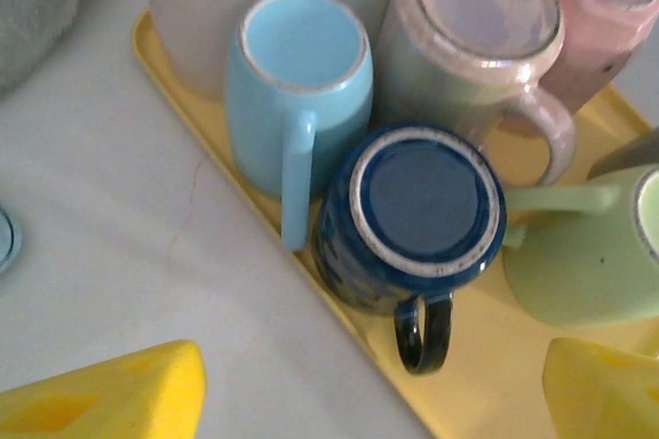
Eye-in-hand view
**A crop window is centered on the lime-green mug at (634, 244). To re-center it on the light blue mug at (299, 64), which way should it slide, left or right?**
Left

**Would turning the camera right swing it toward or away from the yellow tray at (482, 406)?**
Toward

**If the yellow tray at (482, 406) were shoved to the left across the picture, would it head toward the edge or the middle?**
The middle

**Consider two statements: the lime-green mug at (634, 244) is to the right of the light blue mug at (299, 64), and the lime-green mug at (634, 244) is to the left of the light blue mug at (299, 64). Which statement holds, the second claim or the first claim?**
The first claim

